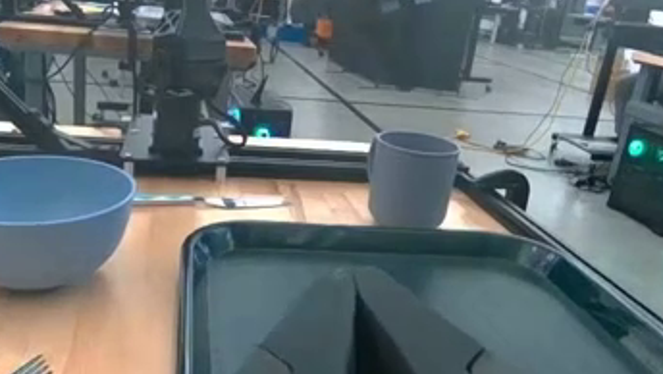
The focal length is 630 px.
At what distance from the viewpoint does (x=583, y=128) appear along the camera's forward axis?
4653 millimetres

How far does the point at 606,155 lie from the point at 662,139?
2.107 ft

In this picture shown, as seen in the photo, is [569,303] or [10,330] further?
[569,303]

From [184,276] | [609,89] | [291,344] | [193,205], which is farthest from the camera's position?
[609,89]

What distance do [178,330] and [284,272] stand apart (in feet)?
0.406

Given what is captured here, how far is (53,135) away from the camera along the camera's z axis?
0.685 m

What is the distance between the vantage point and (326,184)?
77.5 centimetres

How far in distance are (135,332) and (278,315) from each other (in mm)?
104

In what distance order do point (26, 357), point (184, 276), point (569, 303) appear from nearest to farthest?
point (26, 357)
point (184, 276)
point (569, 303)

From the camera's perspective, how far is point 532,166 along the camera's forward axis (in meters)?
4.494

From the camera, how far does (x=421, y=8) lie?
0.573 meters

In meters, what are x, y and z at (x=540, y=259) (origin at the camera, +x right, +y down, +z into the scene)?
(0.199, 0.070, 0.609)

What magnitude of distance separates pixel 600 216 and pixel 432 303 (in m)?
3.689

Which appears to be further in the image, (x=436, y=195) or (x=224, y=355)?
(x=436, y=195)

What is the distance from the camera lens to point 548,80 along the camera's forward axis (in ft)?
15.663

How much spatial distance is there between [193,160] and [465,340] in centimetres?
68.6

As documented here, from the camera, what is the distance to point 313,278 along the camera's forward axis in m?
0.525

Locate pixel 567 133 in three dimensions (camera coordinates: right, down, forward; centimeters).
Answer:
(168.0, -37.7, 458.1)

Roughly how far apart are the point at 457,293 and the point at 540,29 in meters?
4.554

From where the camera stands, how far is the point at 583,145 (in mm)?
4386

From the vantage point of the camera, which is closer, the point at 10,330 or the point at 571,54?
the point at 10,330

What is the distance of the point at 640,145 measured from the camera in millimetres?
3785

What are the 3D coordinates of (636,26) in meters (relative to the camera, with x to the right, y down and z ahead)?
(1.732, -0.915, 3.671)
